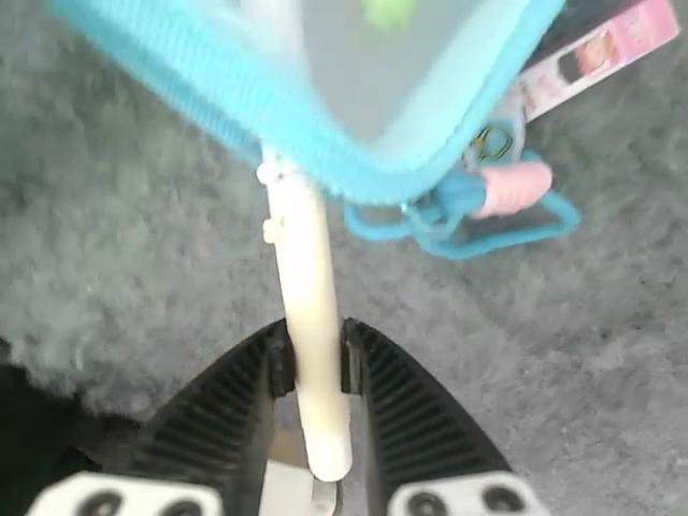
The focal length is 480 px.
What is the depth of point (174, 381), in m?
0.245
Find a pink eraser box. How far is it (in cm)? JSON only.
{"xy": [646, 26], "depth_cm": 16.0}
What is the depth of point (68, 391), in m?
0.248
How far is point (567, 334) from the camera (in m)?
0.230
